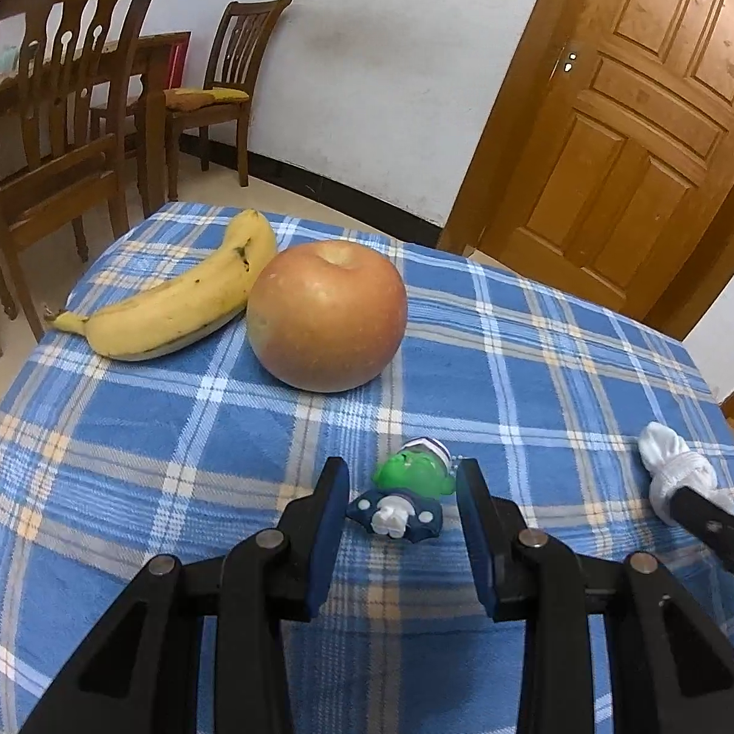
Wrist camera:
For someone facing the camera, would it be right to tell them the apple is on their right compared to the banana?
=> no
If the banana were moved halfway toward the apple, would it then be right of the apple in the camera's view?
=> no
